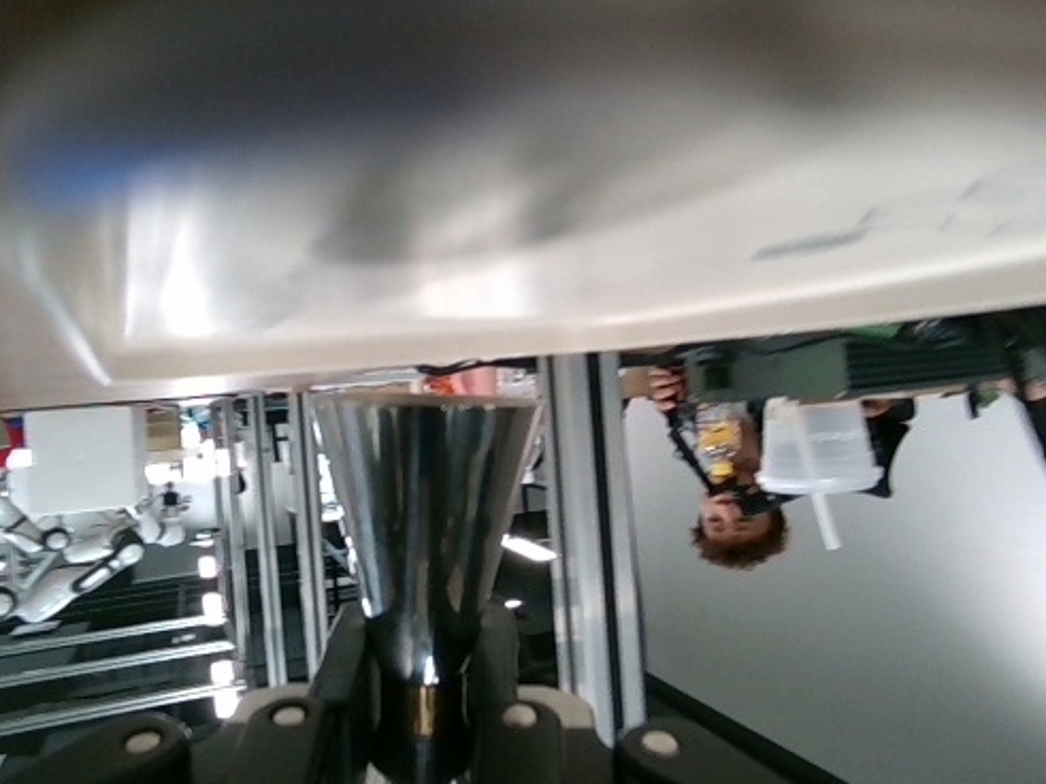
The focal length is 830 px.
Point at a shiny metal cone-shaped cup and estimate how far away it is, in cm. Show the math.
Pixel: (429, 469)
Edges: (415, 685), (426, 397)
Span in the image = √((426 − 415)² + (685 − 397)²) = 288 px
Actual span ≈ 4.8 cm
Distance from the camera = focal length × actual span ÷ span in the image = 830 × 4.8 ÷ 288 = 13.8 cm
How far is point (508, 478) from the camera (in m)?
0.14
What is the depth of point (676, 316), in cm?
32.7
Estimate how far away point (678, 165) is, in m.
0.10
